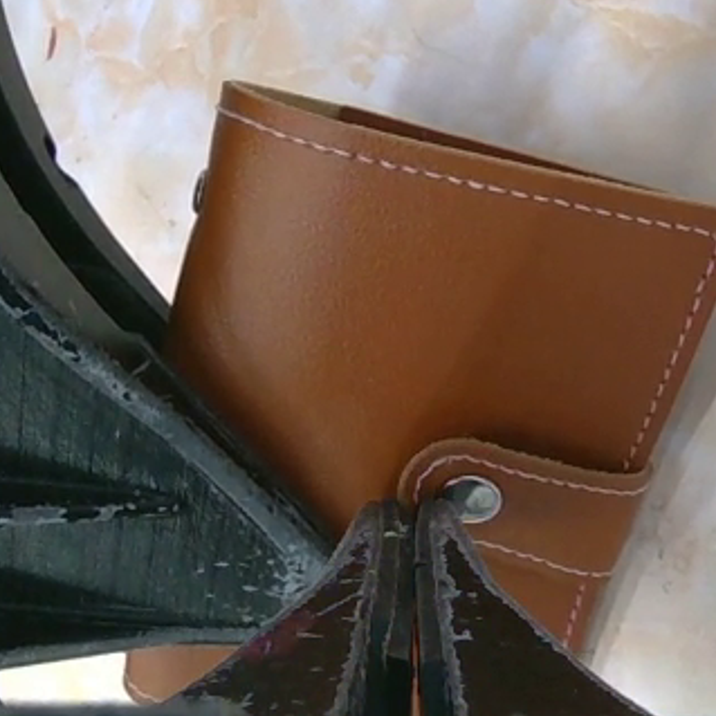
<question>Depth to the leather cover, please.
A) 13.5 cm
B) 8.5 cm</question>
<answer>A</answer>
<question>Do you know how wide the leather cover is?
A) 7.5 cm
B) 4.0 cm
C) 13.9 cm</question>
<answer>A</answer>
